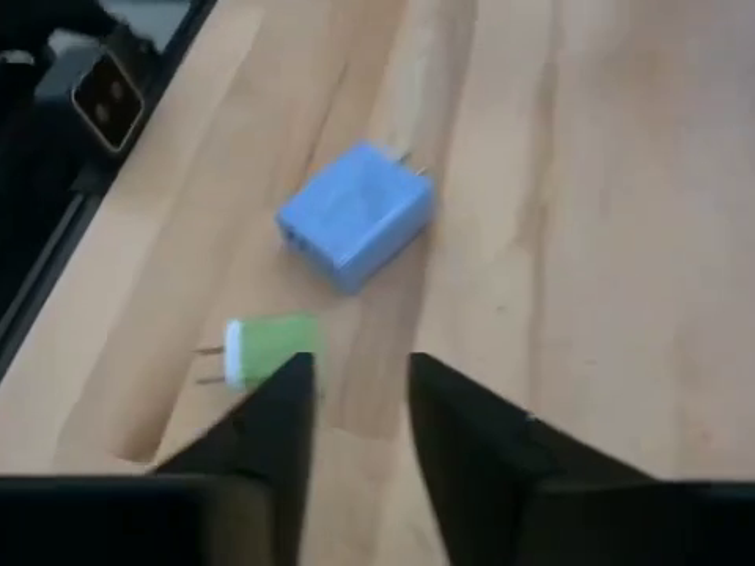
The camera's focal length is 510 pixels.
fingertips to the light blue USB charger block, forward component along the tool axis only in mm? Leave out the unit. 113
